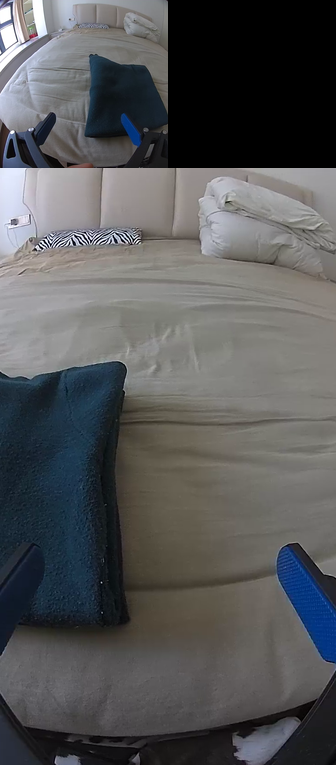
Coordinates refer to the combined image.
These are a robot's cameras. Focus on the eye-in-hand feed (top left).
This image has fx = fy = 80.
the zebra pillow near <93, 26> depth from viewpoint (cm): 123.9
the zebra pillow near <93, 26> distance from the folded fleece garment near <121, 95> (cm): 156.5
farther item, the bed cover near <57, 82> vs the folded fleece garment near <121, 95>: bed cover
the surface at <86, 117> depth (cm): 18.1
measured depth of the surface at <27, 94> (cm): 24.6
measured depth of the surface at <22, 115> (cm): 18.5
